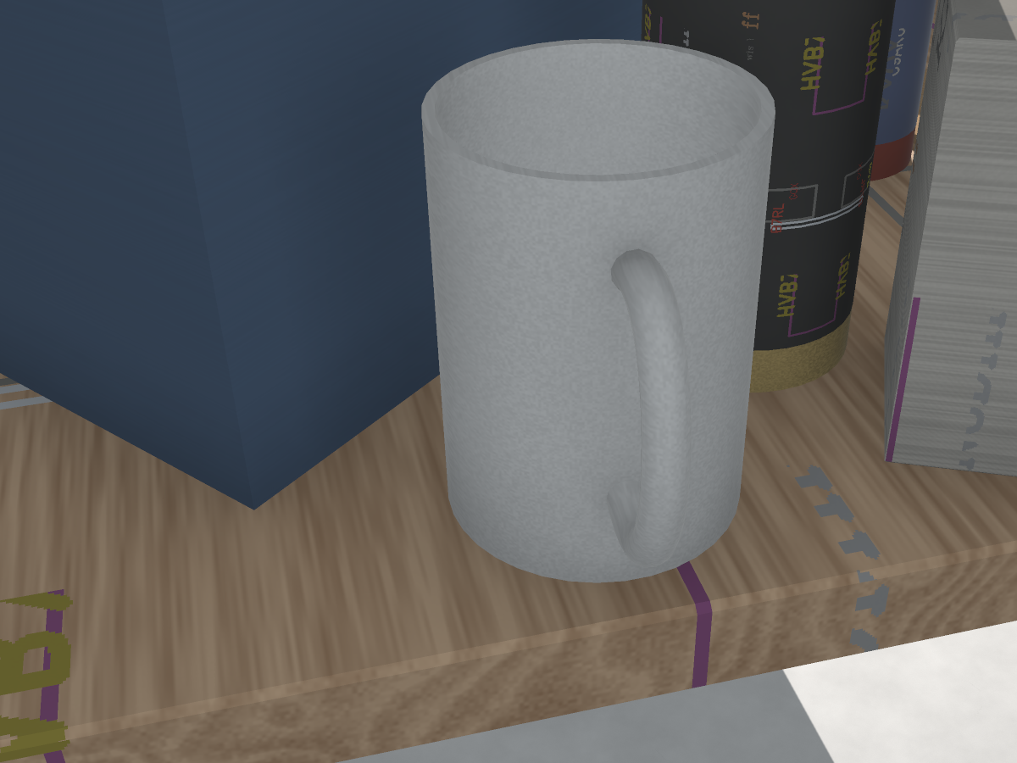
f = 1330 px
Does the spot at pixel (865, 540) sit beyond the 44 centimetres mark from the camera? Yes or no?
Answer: no
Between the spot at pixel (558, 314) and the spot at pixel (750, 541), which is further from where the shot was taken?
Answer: That's the spot at pixel (750, 541).
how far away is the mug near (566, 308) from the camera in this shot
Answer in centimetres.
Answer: Maybe 28.5 centimetres.
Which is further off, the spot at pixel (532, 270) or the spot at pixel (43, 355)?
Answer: the spot at pixel (43, 355)
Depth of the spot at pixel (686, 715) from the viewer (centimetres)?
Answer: About 131.9 centimetres from the camera.
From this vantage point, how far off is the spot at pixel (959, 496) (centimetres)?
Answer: It's about 35.4 centimetres away.
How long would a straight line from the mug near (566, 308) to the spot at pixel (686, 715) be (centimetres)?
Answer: About 110.3 centimetres.
